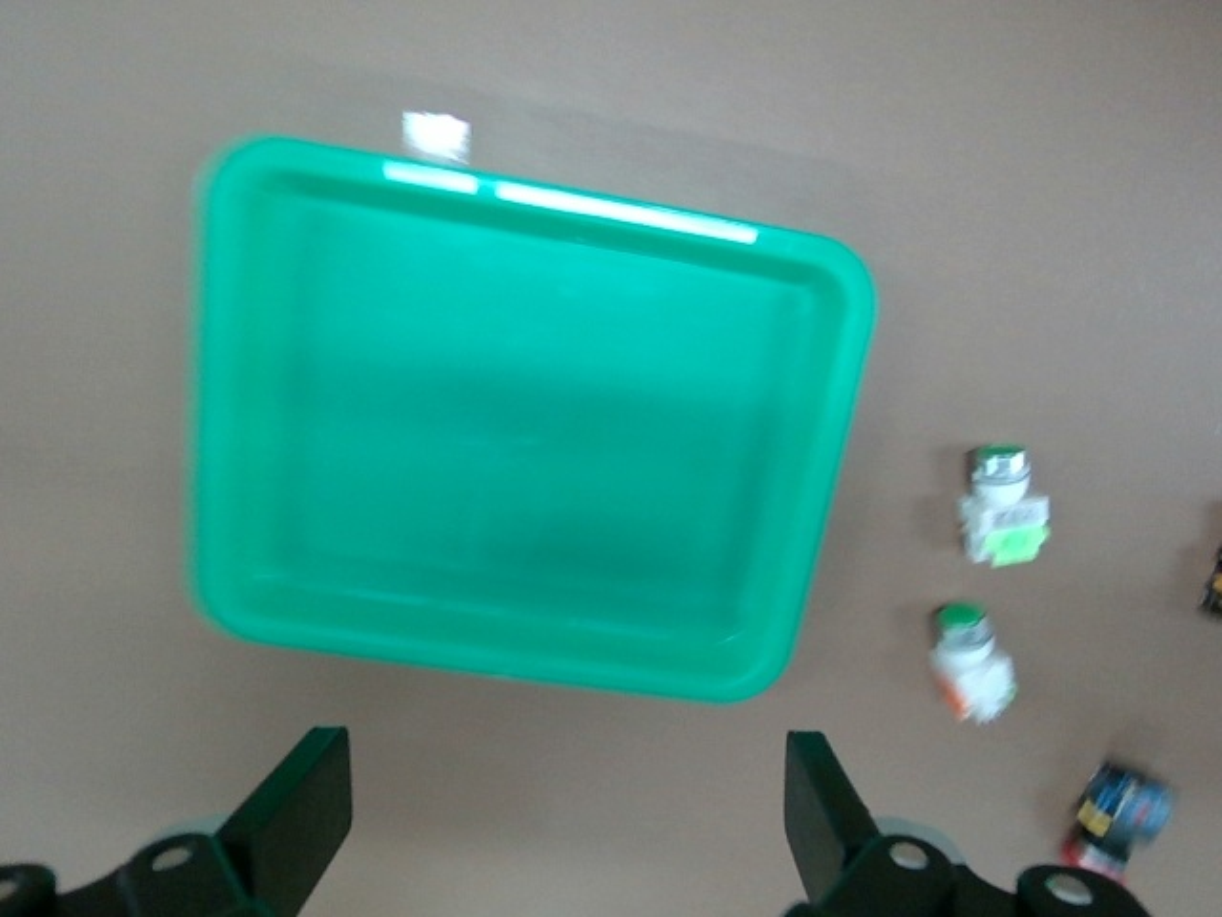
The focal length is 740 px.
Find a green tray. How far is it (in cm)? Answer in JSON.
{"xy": [524, 421], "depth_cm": 40.6}
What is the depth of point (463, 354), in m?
0.395
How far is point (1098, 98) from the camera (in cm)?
37.7
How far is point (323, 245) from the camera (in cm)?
37.8
